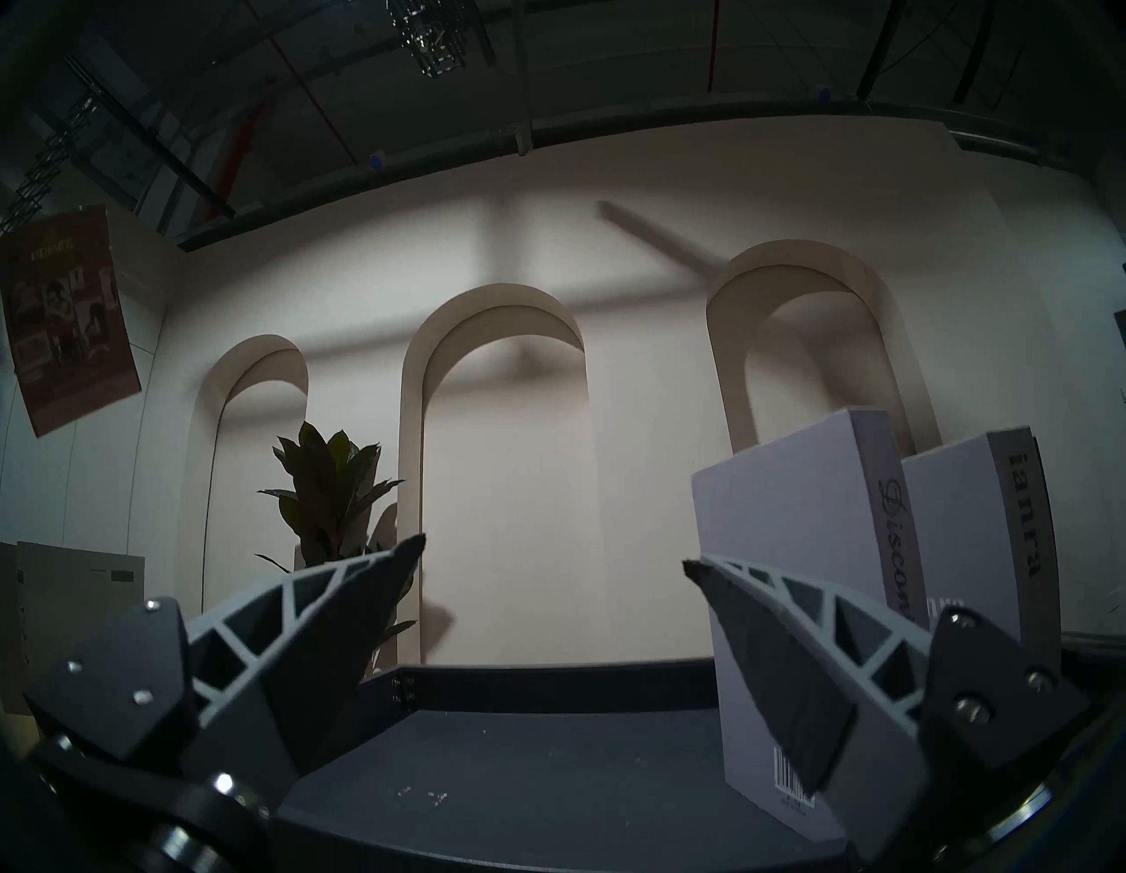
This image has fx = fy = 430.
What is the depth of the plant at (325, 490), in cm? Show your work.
True span ≈ 42.6 cm
Endpoints: (300, 549), (348, 439)
Span in the image = √((348 - 300)² + (549 - 439)²) = 120 px
Depth = focal length · true span / span in the image = 430 · 42.6 / 120 = 152.7 cm
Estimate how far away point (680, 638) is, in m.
1.382
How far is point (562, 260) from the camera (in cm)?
184.7
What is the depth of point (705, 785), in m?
0.290
